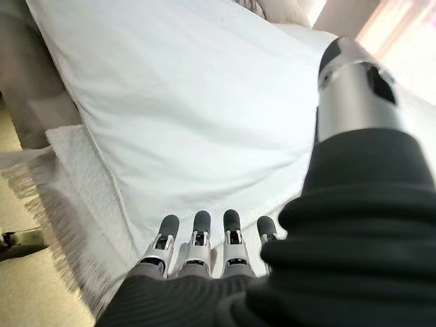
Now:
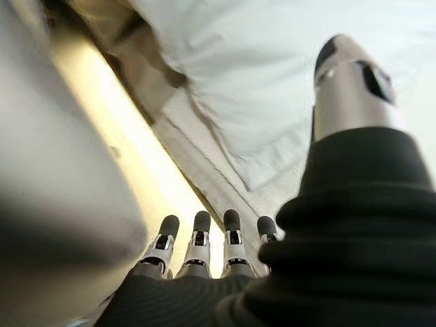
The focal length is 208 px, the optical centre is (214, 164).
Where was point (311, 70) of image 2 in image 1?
[228, 161]
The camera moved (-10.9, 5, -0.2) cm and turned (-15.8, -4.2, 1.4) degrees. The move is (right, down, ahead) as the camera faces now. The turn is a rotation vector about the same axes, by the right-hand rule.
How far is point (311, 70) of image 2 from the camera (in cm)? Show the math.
In image 1: (228, 161)
Lens distortion: small
Corrected for the turn = (228, 161) rotated by (15.8, 4.2, -1.4) degrees = (244, 101)
Disparity in x = 244 - 311 = -67 px
Pixels from centre = 244 - 214 = 30 px
Depth = (focal length * move right - pixels from centre * move ahead) / disparity = (208 * (-10.9) - 30 * (-0.2)) / (-67) = (-2267.2 - (-6)) / (-67) = -2261.2 / (-67) = 33.7 cm
